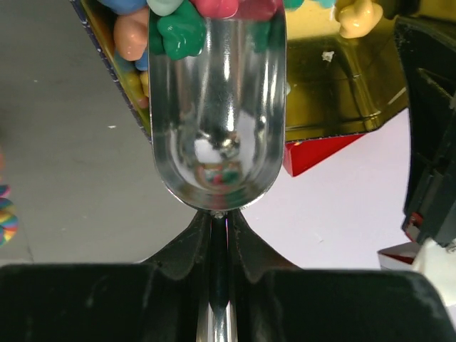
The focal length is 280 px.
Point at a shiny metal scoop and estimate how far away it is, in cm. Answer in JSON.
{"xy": [217, 101], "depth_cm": 11.9}
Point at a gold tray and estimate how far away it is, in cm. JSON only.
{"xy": [347, 83], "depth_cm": 22.5}
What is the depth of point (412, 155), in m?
0.165
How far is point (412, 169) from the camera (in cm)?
16.5
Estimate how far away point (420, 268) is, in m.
0.161
